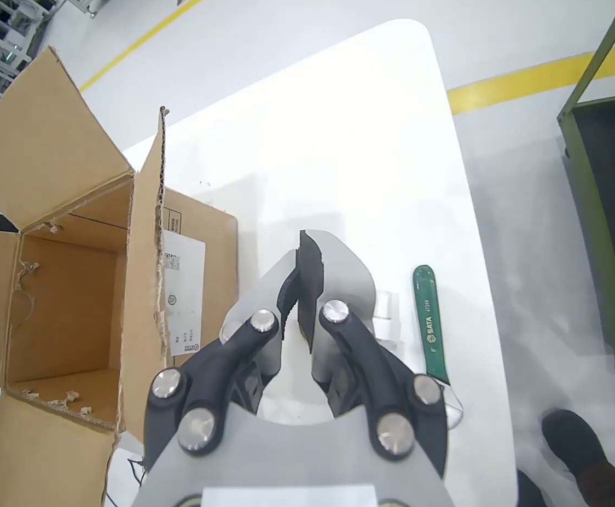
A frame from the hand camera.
pixel 580,303 or pixel 359,207 nearer camera: pixel 359,207
pixel 400,105 observed depth: 0.315 m
sensor-to-pixel 307,151 distance: 0.361 m
